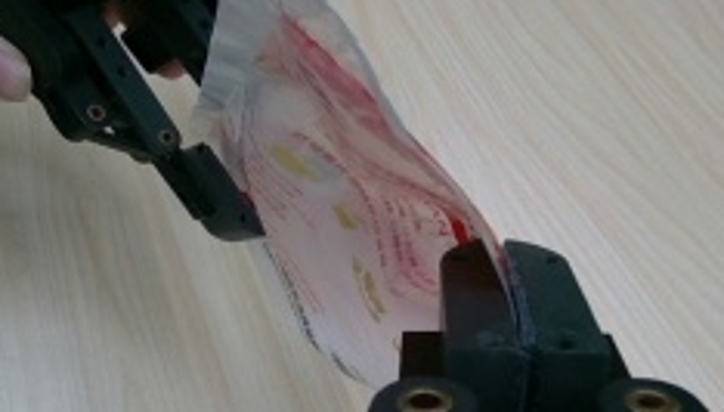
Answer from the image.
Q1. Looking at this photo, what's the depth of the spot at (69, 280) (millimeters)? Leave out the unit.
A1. 330

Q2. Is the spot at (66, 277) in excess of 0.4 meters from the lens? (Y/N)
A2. N

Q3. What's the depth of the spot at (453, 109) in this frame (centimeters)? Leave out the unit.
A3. 40.8

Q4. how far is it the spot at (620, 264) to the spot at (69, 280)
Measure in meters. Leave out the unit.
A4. 0.277

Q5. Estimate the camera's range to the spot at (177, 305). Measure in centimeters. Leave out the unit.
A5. 32.5

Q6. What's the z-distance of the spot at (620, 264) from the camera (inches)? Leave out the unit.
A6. 13.8

